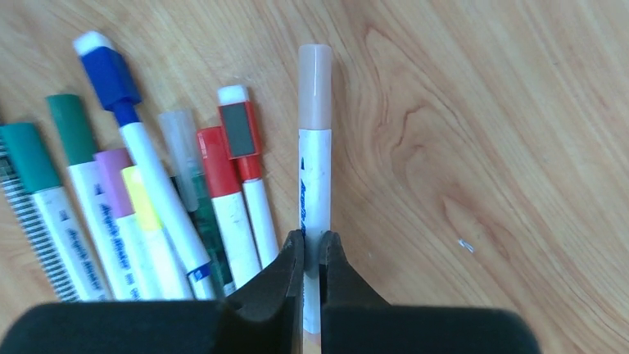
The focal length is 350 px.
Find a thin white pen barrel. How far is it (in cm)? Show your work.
Position in the image: (228, 205)
Endpoints: (223, 244), (252, 236)
Size in the image = sqrt((252 - 223)^2 + (244 - 236)^2) = 30 px
Real size: about 1.3 cm
Depth = focal length * real size / size in the image = 350 * 1.3 / 30 = 15.2 cm
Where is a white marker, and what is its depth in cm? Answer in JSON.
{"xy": [19, 134], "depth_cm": 15.4}
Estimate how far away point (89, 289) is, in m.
0.17
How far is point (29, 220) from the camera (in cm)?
16.3
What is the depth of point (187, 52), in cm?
15.4
